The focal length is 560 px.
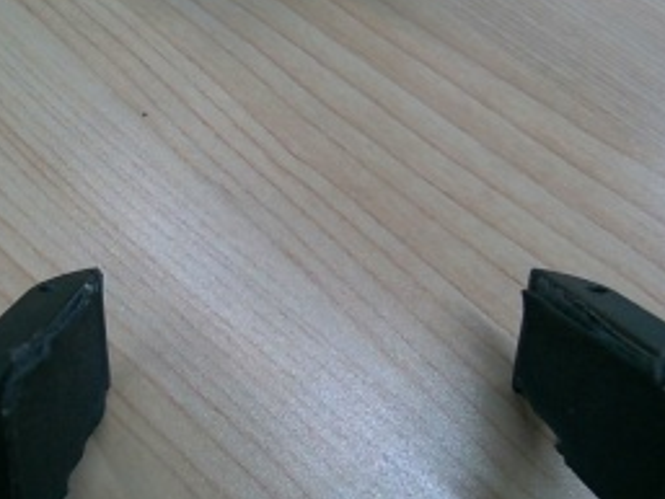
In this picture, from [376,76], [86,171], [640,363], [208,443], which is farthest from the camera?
[376,76]

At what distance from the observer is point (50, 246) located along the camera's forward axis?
0.11 meters

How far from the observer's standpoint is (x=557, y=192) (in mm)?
131

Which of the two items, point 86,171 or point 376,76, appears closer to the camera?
point 86,171

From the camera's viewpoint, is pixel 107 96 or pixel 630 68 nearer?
pixel 107 96

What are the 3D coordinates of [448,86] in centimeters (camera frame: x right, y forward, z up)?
(2.8, 14.6, 4.0)

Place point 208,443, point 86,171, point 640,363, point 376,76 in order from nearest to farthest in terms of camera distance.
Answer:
point 640,363 → point 208,443 → point 86,171 → point 376,76

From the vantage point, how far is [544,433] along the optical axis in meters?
0.10

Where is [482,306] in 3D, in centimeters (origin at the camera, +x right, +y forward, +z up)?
(2.9, 11.5, -1.1)

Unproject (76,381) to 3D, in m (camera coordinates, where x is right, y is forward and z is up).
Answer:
(-0.034, 0.070, -0.017)

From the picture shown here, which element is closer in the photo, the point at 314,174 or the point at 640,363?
the point at 640,363

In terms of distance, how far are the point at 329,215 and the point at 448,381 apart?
4.2 cm

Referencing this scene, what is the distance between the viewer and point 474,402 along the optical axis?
0.10 metres

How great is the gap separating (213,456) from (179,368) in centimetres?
1.7

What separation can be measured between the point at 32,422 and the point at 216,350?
48 millimetres

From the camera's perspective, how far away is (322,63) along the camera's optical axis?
147mm

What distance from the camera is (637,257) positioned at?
0.12 m

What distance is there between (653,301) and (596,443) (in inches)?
2.13

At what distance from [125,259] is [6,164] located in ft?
0.13

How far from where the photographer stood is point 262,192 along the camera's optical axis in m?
0.12

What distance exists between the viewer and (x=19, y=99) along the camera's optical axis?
0.431 ft

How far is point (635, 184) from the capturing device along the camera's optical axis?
135mm
